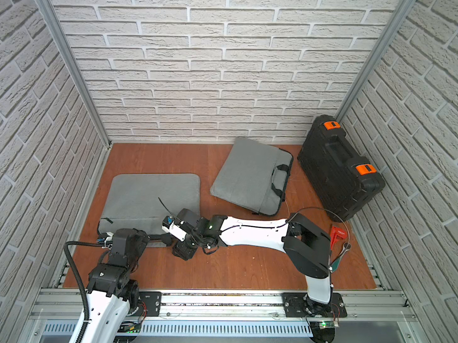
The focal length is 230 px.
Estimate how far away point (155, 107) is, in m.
1.104
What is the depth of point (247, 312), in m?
0.746
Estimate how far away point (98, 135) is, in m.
1.185
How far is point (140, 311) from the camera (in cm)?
73.7
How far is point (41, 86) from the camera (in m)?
0.761
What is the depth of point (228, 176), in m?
1.058
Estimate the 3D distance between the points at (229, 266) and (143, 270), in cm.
31.1
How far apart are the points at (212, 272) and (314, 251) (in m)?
0.435
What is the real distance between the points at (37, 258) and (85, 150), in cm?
48.8
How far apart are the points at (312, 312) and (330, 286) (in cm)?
19.4
